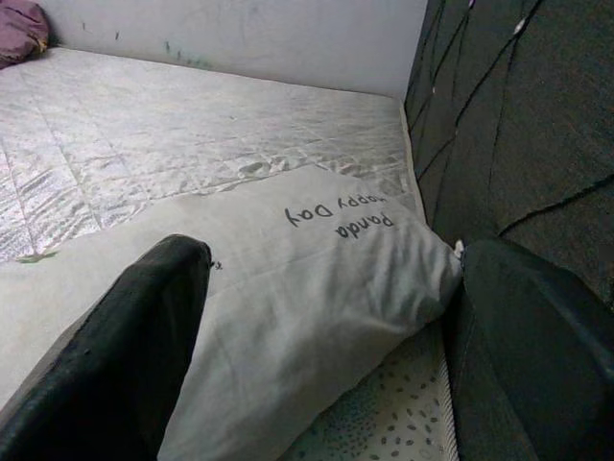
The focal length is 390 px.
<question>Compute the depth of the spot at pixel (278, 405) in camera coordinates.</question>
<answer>0.318 m</answer>
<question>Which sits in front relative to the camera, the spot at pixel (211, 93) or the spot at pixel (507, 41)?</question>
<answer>the spot at pixel (507, 41)</answer>
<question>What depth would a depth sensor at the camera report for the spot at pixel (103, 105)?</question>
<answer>1.039 m</answer>
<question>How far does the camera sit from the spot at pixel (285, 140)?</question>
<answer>0.965 m</answer>
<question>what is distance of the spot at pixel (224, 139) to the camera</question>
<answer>0.941 m</answer>
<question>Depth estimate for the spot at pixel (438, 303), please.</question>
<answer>0.464 m</answer>
